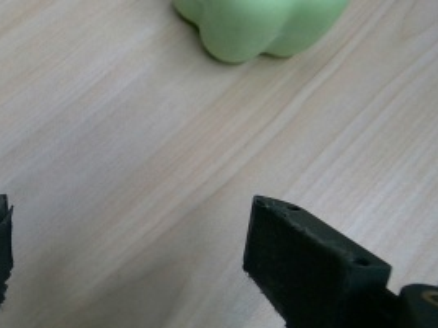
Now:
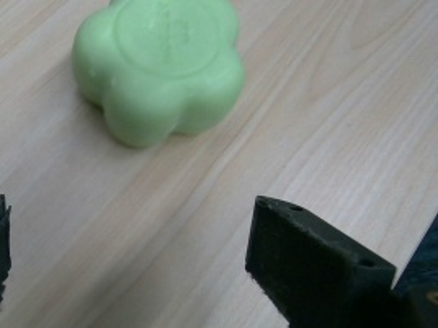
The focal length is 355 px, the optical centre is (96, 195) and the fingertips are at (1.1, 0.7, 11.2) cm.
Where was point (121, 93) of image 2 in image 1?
out of view
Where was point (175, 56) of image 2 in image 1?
out of view
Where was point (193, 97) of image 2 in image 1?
[302, 3]
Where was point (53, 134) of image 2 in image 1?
[143, 46]
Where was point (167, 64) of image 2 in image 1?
out of view
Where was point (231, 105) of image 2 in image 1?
[335, 18]
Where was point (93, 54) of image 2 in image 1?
out of view
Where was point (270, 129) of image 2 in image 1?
[359, 63]
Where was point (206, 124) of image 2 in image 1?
[305, 41]
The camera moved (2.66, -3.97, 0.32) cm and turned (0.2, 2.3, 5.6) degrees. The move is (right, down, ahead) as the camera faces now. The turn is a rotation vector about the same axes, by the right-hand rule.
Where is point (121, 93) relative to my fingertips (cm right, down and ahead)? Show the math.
Same point in image 1: out of view, so can't triangulate
Depth by eye ≈ 12.1 cm
Right of the camera = (x - centre x) · depth / focal length = (121 - 96) · 12.1 / 355 = 0.9 cm
Down from the camera = (y - centre y) · depth / focal length = (93 - 195) · 12.1 / 355 = -3.5 cm
From the fingertips = (right, down, depth) - fingertips = (0.9, -3.5, 12.1) - (1.1, 0.7, 11.2) = (-0.2, -4.2, 0.9) cm
Between the fingers? no
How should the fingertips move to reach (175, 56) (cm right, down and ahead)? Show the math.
Same point in image 1: out of view, so can't triangulate
Depth by eye ≈ 12.2 cm
Right of the camera = (x - centre x) · depth / focal length = (175 - 96) · 12.2 / 355 = 2.7 cm
Down from the camera = (y - centre y) · depth / focal length = (56 - 195) · 12.2 / 355 = -4.8 cm
From the fingertips = (right, down, depth) - fingertips = (2.7, -4.8, 12.2) - (1.1, 0.7, 11.2) = (1.6, -5.5, 1.0) cm
Between the fingers? no
